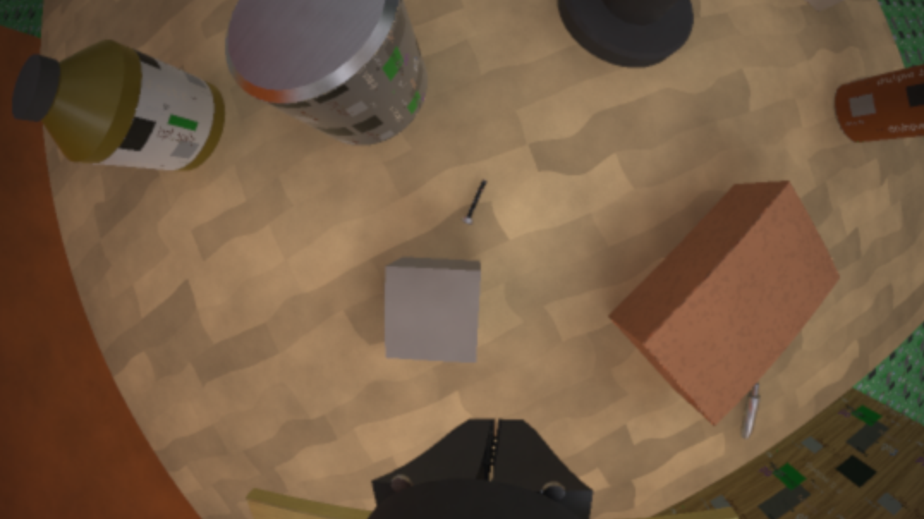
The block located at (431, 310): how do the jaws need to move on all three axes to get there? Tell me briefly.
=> Go 35 mm left, 34 mm up and 53 mm forward.
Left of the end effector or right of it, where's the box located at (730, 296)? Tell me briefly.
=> Right, no doubt.
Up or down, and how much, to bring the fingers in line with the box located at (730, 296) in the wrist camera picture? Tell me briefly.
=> Roughly 40 mm up.
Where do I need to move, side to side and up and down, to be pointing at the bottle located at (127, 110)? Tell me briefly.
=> About 182 mm left and 146 mm up.
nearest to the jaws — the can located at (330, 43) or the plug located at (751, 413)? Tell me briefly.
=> It would be the can.
